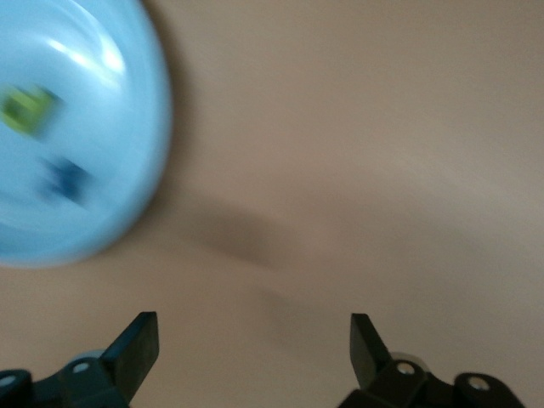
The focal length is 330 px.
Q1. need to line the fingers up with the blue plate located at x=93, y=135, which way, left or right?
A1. left

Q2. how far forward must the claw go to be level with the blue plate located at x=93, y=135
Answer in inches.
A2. about 2.1 in

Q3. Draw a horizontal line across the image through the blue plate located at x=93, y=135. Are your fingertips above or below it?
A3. below

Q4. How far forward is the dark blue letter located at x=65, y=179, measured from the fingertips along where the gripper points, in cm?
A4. about 5.7 cm

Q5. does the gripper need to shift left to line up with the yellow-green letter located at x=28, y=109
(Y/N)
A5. Y

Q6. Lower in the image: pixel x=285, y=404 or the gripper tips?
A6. pixel x=285, y=404

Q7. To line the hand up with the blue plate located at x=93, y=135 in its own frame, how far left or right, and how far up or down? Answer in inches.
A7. left by 4.1 in and up by 4.1 in

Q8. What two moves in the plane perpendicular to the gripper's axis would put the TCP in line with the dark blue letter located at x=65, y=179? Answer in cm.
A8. left by 12.7 cm and up by 7.6 cm

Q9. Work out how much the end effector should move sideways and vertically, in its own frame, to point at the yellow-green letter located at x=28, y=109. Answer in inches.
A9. left by 5.6 in and up by 4.7 in

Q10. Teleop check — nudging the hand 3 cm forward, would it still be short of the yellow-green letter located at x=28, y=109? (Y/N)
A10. Y

